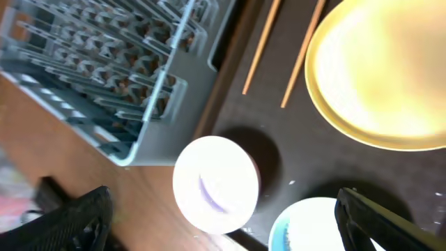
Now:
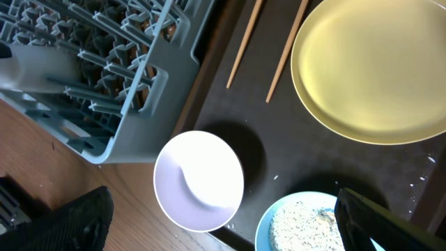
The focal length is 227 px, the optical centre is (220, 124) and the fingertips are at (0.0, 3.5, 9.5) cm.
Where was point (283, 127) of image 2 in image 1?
[299, 132]
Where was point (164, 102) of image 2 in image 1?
[184, 108]
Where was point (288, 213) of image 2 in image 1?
[303, 217]
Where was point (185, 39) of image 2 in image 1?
[202, 49]
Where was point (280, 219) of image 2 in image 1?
[295, 224]
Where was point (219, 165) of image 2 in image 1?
[236, 170]
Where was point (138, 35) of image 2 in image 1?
[159, 47]
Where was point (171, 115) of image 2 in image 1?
[191, 120]
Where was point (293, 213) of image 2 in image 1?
[308, 218]
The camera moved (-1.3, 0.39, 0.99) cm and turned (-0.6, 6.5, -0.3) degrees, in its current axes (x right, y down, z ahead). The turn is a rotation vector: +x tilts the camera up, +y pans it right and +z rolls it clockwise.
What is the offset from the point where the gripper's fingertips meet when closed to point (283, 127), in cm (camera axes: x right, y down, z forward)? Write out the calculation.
In image 1: (299, 132)
Lens distortion: small
Without the rotation = (299, 132) rotated by (0.6, -6.5, 0.3) degrees = (271, 130)
Shift in x = 271 - 283 = -12 px
Pixels from centre = 271 - 220 = 51 px
Depth = (focal length * move right - pixels from centre * move ahead) / shift = (227 * (-1.3) - 51 * 0.99) / (-12) = (-295.1 - 50.49) / (-12) = -345.59 / (-12) = 28.8 cm
Right of the camera = (x - centre x) * depth / focal length = (283 - 220) * 28.8 / 227 = 8.0 cm
Down from the camera = (y - centre y) * depth / focal length = (127 - 124) * 28.8 / 227 = 0.4 cm
From the fingertips = (right, down, depth) - fingertips = (8.0, 0.4, 28.8) - (0.0, 3.5, 9.5) = (8.0, -3.1, 19.3) cm
Between the fingers? no
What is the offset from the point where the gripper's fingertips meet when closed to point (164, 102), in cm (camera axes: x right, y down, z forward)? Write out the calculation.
In image 1: (184, 108)
Lens distortion: small
Without the rotation = (184, 108) rotated by (0.6, -6.5, 0.3) degrees = (157, 105)
Shift in x = 157 - 164 = -7 px, too small to triangulate
Depth ~ 29.7 cm
Right of the camera = (x - centre x) * depth / focal length = (164 - 220) * 29.7 / 227 = -7.3 cm
Down from the camera = (y - centre y) * depth / focal length = (102 - 124) * 29.7 / 227 = -2.9 cm
From the fingertips = (right, down, depth) - fingertips = (-7.3, -2.9, 29.7) - (0.0, 3.5, 9.5) = (-7.3, -6.4, 20.2) cm
Between the fingers? no
